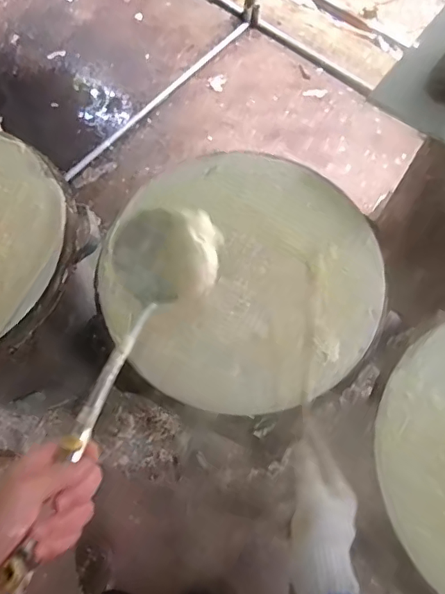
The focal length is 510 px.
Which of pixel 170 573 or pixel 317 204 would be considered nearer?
pixel 317 204

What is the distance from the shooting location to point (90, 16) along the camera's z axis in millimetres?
2057

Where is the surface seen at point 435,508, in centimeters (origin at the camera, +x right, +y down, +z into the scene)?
(25.1, 24.8, 60.7)

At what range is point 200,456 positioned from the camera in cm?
139.1

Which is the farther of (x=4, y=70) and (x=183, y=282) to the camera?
(x=4, y=70)

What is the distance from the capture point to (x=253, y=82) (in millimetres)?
1904

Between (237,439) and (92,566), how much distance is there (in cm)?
47.7

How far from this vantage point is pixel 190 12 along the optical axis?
203.9 centimetres

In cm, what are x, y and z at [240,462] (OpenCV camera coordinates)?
(4.6, 43.7, 135.5)

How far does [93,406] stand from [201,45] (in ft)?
6.14

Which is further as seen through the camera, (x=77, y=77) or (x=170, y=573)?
(x=77, y=77)

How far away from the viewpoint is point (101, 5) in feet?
6.83

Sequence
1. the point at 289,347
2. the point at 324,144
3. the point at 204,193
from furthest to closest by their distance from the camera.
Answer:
1. the point at 324,144
2. the point at 204,193
3. the point at 289,347

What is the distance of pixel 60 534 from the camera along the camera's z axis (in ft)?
1.25

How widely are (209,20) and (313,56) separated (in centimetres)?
43.7

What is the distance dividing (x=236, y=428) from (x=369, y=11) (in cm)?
177.0

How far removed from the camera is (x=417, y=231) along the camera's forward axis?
906mm

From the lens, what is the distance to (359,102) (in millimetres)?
1874

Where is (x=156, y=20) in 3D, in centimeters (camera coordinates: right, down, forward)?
(-27.0, -113.4, 204.0)

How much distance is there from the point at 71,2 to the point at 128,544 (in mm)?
2063

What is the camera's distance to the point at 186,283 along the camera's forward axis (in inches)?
20.20

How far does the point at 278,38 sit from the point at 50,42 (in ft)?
2.99

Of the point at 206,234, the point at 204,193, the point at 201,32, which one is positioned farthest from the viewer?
the point at 201,32
